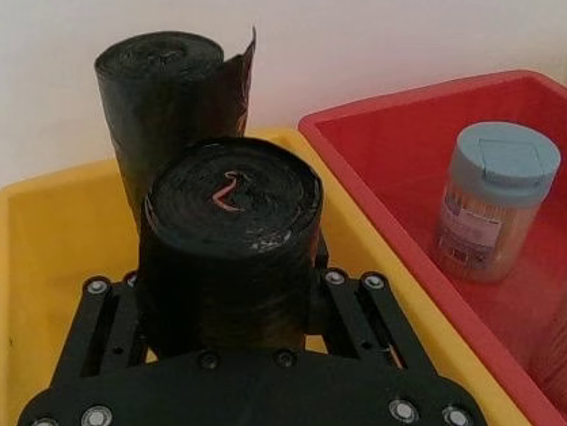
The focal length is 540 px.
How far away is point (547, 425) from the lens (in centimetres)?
21.1

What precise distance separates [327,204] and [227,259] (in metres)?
0.167

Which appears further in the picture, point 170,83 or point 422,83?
point 422,83

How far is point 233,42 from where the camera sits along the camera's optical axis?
1.141ft

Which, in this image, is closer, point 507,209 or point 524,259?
point 507,209

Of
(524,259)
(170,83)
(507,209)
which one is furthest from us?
(524,259)

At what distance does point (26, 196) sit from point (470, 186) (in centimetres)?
25.3

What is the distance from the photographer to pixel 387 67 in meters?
0.413

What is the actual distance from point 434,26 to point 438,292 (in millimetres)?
243

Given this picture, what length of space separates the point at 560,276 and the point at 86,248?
303 millimetres

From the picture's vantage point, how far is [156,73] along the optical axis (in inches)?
7.42

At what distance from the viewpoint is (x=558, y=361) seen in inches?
11.01

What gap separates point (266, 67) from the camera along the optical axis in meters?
0.369

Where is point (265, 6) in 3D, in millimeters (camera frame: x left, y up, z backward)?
(12, 135, -342)

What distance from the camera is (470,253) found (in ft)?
1.096

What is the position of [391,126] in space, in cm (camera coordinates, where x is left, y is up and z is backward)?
(-7.5, 6.1, -38.1)

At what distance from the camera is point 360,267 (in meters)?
0.266

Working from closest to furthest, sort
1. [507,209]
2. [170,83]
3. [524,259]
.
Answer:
[170,83]
[507,209]
[524,259]

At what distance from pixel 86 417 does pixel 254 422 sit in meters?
0.034

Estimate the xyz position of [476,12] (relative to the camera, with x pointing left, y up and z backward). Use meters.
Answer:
(-0.146, 0.153, -0.415)

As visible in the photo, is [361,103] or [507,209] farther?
[361,103]

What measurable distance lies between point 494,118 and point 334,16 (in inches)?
5.66

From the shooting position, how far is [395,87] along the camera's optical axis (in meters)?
0.429
